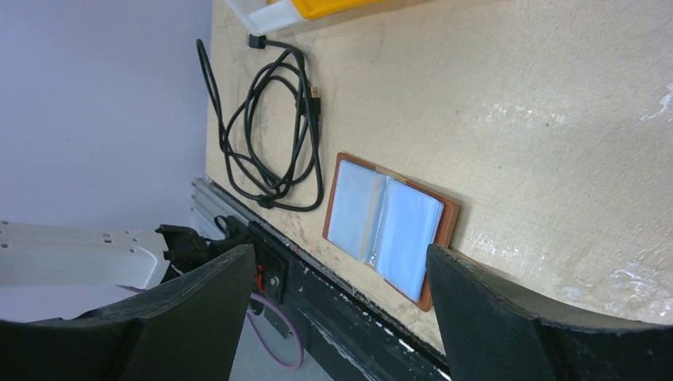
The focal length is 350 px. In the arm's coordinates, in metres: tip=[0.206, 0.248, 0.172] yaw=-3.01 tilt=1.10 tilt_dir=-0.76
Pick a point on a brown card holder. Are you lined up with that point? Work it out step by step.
Brown card holder: at (449, 214)
Going straight down, the gripper lands at: (509, 225)
Offset right in the picture ≈ -0.042 m
Offset up in the picture ≈ 0.006 m
Picture right, in the arm's axes = (cos(yaw), sin(yaw)) = (cos(-3.01), sin(-3.01)) = (-0.991, -0.131)
Picture up, in the arm's axes = (-sin(yaw), cos(yaw)) = (0.131, -0.991)
Move = offset right × picture right + offset up × picture up = -0.042 × (-0.991, -0.131) + 0.006 × (0.131, -0.991) = (0.042, 0.000) m
Target = tip + move = (0.206, 0.248) + (0.042, 0.000) = (0.248, 0.248) m
Length of the move = √(0.042² + 0.000²) = 0.042 m
Lined up (within 0.02 m)? 0.042 ≥ 0.02, so no
